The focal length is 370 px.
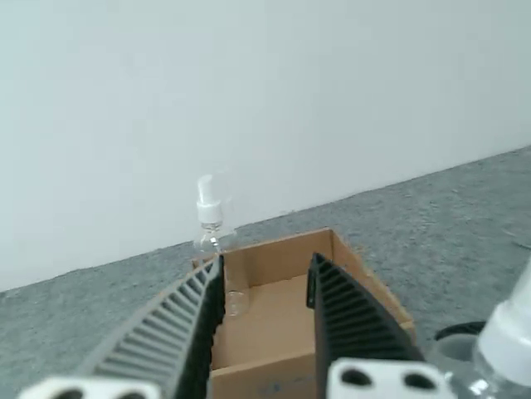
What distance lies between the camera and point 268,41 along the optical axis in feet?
1.533

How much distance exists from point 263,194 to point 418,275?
23.8cm

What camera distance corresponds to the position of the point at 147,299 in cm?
42.9

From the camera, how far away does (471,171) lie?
613mm

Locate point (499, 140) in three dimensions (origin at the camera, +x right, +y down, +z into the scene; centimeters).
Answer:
(41.1, -10.5, 65.3)

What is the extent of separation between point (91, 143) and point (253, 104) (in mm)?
207

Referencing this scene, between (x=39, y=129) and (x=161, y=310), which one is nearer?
(x=161, y=310)

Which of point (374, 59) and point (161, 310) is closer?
point (161, 310)

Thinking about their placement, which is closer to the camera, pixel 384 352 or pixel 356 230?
pixel 384 352

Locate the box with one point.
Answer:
(365, 279)

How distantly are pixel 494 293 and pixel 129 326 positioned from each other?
1.246 feet

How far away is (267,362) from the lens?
0.851 ft

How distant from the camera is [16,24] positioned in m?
0.382

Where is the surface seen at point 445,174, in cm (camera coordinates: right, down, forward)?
(29.6, -4.3, 61.4)

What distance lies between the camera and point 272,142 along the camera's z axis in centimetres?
52.0

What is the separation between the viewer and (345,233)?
49.9 centimetres

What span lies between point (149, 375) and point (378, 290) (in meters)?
0.280

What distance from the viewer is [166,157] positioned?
0.483 m
